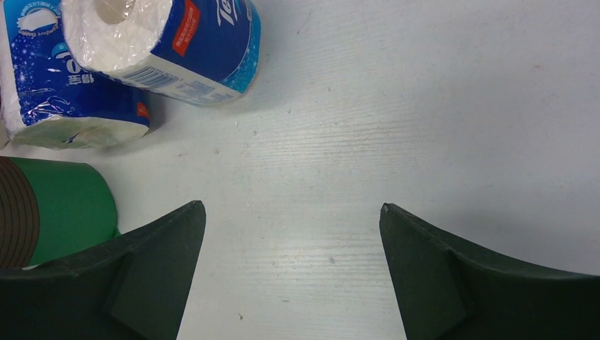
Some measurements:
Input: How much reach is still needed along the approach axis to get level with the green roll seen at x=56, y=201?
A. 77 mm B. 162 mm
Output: A
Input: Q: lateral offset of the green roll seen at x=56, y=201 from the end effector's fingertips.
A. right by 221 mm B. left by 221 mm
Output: B
